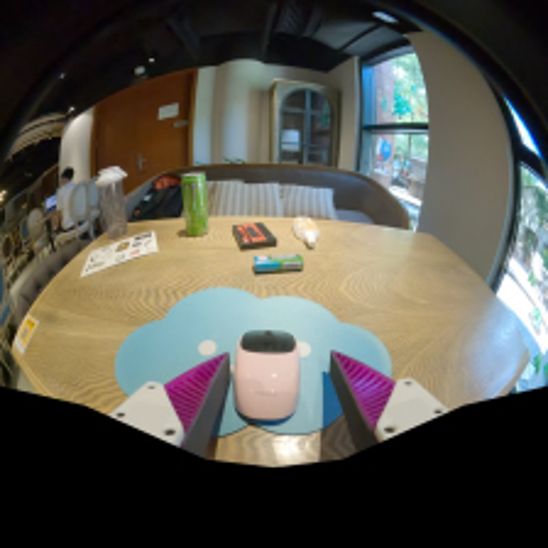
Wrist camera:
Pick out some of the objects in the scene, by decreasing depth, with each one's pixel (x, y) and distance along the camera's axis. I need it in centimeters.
1. white printed paper: [170, 111]; 208.7 cm
2. glass door cabinet: [304, 116]; 202.9 cm
3. gray sofa: [360, 199]; 139.4 cm
4. striped cushion: [304, 201]; 124.0 cm
5. striped cushion: [231, 196]; 122.1 cm
6. white bottle: [307, 231]; 47.9 cm
7. white printed paper: [145, 243]; 46.0 cm
8. black and red box: [253, 236]; 45.9 cm
9. clear plastic cup: [111, 194]; 43.1 cm
10. green can: [194, 187]; 42.7 cm
11. green battery pack: [285, 262]; 35.7 cm
12. blue cloud-shaped placemat: [206, 324]; 25.3 cm
13. pink plastic device: [267, 375]; 16.0 cm

